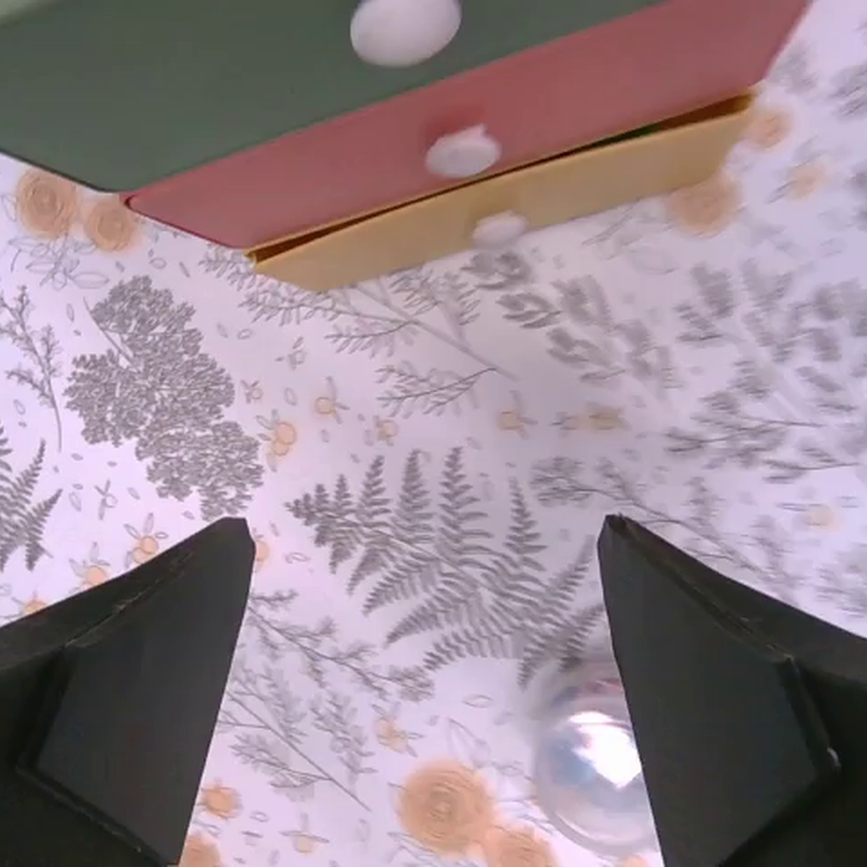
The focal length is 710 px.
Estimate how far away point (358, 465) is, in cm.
33.8
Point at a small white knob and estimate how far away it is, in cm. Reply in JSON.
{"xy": [391, 31], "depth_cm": 13.1}
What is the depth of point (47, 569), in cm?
37.8
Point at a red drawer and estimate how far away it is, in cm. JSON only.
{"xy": [672, 58], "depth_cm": 18.8}
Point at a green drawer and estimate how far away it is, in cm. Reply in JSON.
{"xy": [118, 94], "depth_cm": 14.4}
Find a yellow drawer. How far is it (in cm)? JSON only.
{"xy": [584, 181], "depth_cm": 26.1}
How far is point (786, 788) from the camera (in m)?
0.07
